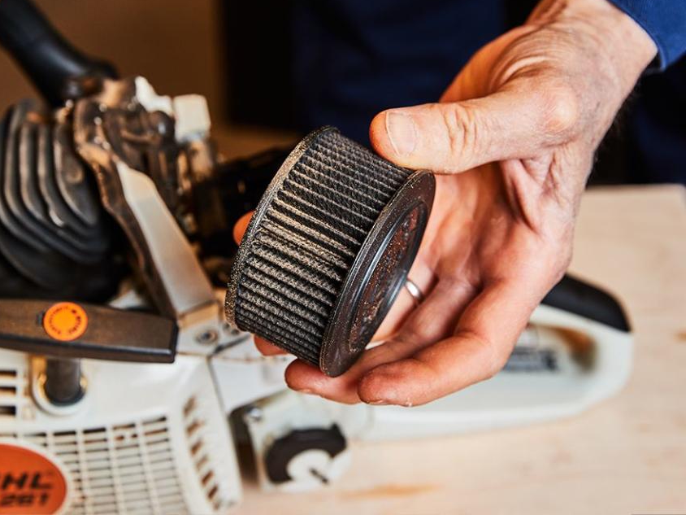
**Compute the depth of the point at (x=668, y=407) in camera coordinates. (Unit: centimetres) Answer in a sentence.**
Looking through the camera, the point at (x=668, y=407) is about 61.3 cm away.

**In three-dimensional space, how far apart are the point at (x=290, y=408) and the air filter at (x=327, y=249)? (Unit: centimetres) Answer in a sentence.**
The real-world distance between the point at (x=290, y=408) and the air filter at (x=327, y=249) is approximately 14.0 cm.

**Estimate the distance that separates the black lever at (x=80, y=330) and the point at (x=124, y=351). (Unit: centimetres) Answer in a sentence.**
As the crow flies, the black lever at (x=80, y=330) to the point at (x=124, y=351) is 1.8 cm.

